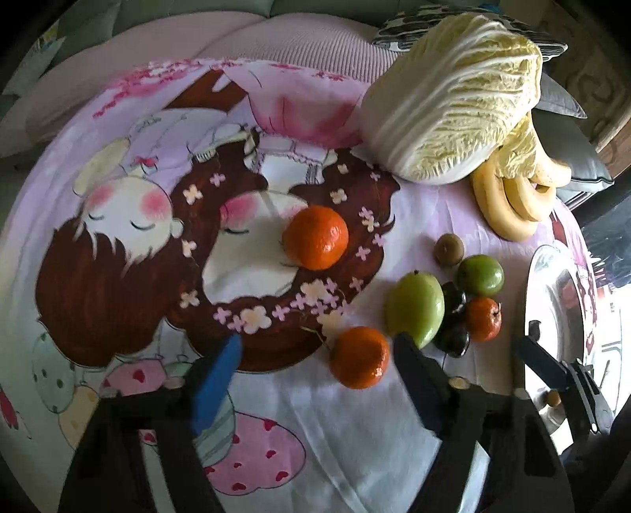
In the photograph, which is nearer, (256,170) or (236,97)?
(256,170)

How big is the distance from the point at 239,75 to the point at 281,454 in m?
0.381

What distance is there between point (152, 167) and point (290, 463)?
235 millimetres

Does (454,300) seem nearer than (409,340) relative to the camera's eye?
No

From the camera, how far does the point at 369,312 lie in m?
0.160

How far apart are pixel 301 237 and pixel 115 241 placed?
136 mm

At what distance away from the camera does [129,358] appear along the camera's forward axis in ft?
0.382

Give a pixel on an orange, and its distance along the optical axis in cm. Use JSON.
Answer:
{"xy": [359, 357], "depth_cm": 12.2}

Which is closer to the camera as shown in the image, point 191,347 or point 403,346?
point 403,346

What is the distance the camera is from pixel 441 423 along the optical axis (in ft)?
0.198

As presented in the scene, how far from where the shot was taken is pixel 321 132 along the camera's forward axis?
207mm

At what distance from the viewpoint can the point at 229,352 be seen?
10.5 cm

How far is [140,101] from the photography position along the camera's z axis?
17.3 centimetres

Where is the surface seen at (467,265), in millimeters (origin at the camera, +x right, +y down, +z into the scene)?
(123, -5, 166)

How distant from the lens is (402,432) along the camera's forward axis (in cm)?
13.4

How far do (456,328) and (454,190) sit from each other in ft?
0.480

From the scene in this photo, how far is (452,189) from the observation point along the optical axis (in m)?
0.212

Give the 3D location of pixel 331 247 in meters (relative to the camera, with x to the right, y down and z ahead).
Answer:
(0.010, -0.014, 0.143)
